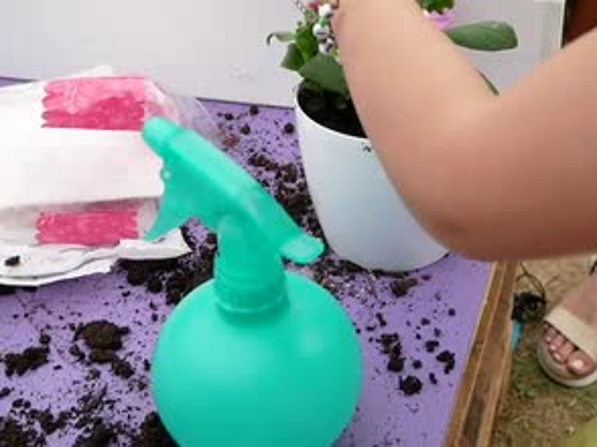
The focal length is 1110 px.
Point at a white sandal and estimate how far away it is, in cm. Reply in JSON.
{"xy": [587, 332], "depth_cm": 116.6}
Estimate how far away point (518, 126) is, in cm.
43.8
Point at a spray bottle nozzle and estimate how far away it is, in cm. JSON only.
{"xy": [228, 216], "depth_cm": 54.2}
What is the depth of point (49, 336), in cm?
66.4
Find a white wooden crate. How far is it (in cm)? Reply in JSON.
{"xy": [171, 13], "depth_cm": 84.9}
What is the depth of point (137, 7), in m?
0.854
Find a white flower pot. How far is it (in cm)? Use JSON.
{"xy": [360, 202], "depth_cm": 68.4}
